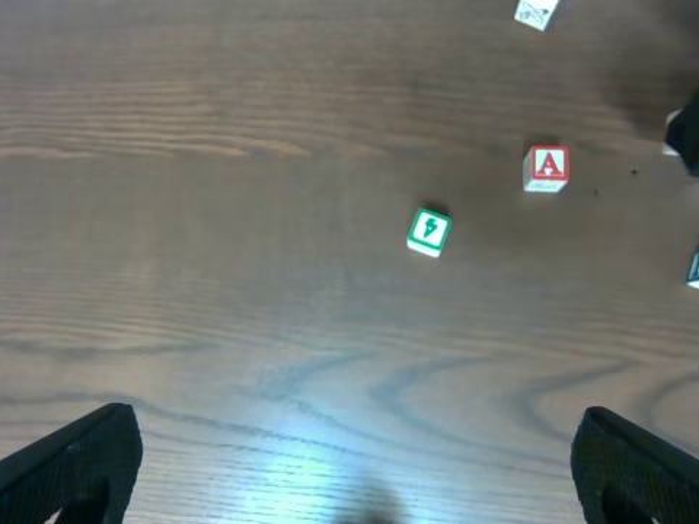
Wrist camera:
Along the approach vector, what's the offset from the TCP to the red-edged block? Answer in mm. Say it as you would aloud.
three hundred seventeen millimetres

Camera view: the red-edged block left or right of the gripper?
right

